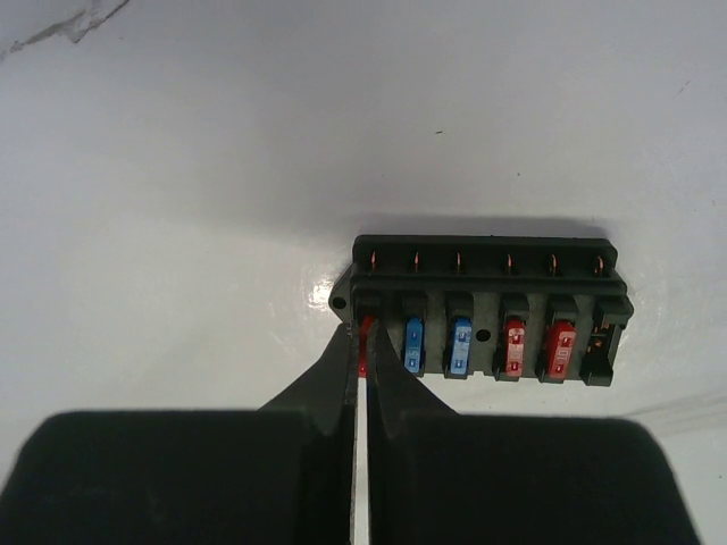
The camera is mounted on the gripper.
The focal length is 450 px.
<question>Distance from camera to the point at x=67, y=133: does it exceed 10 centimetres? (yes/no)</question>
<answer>Yes</answer>
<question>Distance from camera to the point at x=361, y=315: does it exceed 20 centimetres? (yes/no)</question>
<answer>No</answer>
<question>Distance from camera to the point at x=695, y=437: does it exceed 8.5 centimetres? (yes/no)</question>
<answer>Yes</answer>
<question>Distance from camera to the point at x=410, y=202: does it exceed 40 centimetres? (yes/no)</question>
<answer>No</answer>
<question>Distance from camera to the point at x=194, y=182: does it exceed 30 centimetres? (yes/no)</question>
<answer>No</answer>
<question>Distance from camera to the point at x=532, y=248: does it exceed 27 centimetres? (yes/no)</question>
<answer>No</answer>
